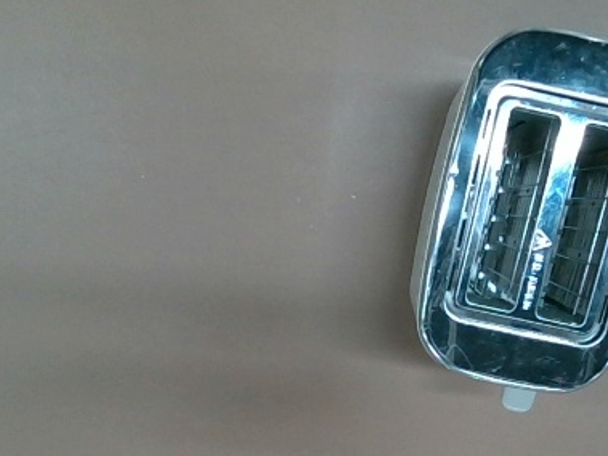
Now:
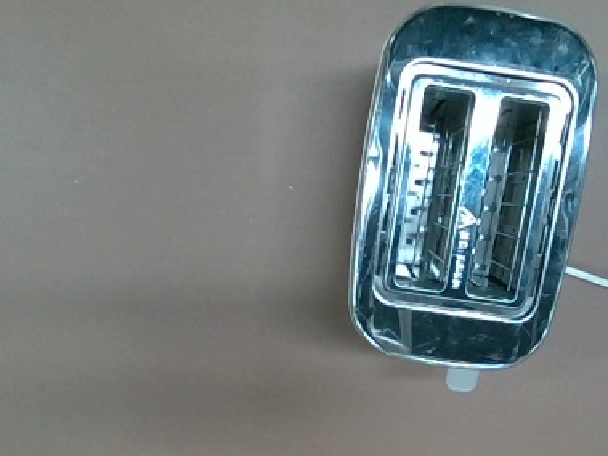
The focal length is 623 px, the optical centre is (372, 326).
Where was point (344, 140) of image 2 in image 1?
[410, 153]
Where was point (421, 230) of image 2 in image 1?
[485, 248]
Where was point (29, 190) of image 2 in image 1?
[96, 182]
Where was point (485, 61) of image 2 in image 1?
[574, 87]
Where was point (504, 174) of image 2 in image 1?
[570, 198]
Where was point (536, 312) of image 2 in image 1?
[604, 338]
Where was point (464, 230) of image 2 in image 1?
[538, 252]
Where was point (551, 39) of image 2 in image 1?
out of view
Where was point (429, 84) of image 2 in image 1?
[515, 106]
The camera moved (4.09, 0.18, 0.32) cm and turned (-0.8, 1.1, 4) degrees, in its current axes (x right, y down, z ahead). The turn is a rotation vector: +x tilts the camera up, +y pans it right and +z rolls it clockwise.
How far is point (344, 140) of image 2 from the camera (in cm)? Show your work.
Match in image 1: (410, 153)
Lens distortion: small
With the camera's turn undone = (410, 153) rotated by (0.8, -1.1, -4) degrees = (386, 142)
Parallax in x = 386 − 344 = 42 px
Pixels from centre = 386 − 372 = 14 px
Depth = (focal length × move right − pixels from centre × move ahead) ÷ parallax = (623 × 4.09 − 14 × 0.32) ÷ 42 = (2548.07 − 4.48) ÷ 42 = 2543.59 ÷ 42 = 60.6 cm
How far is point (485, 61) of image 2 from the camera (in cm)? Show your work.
Match in image 1: (574, 87)
Lens distortion: small
With the camera's turn undone = (574, 87) rotated by (0.8, -1.1, -4) degrees = (545, 65)
Parallax in x = 545 − 485 = 60 px
Pixels from centre = 545 − 372 = 173 px
Depth = (focal length × move right − pixels from centre × move ahead) ÷ parallax = (623 × 4.09 − 173 × 0.32) ÷ 60 = (2548.07 − 55.36) ÷ 60 = 2492.71 ÷ 60 = 41.5 cm
